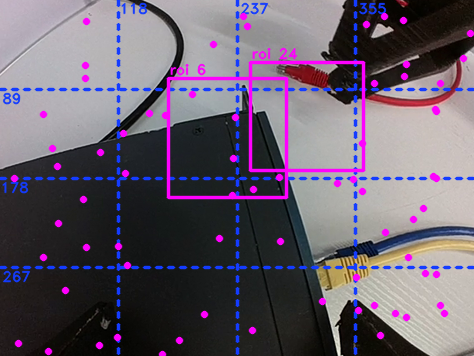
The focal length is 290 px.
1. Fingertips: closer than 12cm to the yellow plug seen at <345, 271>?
yes
